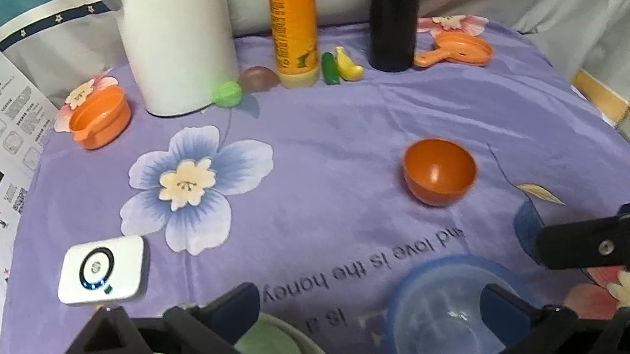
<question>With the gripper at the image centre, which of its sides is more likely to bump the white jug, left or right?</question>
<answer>Left</answer>
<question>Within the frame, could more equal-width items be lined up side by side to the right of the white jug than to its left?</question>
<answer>Yes</answer>
